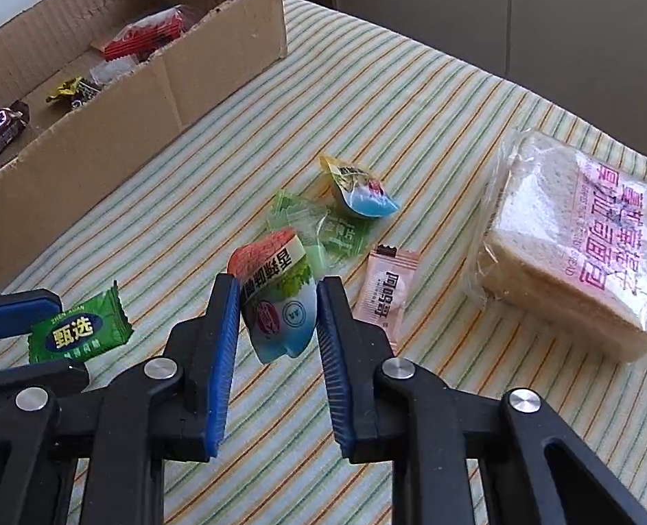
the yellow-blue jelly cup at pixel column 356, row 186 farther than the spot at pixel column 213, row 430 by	10.6 centimeters
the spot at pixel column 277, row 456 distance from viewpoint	15.1 centimeters
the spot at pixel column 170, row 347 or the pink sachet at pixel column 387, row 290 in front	the spot at pixel column 170, row 347
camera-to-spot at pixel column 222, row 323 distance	9.7 centimeters
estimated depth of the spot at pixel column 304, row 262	10.9 centimeters
